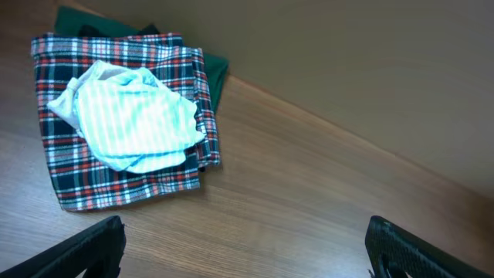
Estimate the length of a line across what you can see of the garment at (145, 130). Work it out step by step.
Actual size: about 18.0 cm
Edges: (85, 73), (179, 163)
Apparent size = sqrt((179 - 85)^2 + (163 - 73)^2) = 130 px
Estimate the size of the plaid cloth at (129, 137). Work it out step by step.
Actual size: about 23.5 cm
Edges: (113, 39), (140, 199)
Apparent size = sqrt((140 - 113)^2 + (199 - 39)^2) = 162 px
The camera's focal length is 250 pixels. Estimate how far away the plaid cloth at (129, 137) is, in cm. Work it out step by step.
Distance from the camera = focal length * actual size / apparent size = 250 * 23.5 / 162 = 36.3 cm
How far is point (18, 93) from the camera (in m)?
0.384
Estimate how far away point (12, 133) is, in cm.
36.4
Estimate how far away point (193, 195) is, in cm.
42.9
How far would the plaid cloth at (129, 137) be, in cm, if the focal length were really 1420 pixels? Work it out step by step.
Distance from the camera = focal length * actual size / apparent size = 1420 * 23.5 / 162 = 206.0 cm
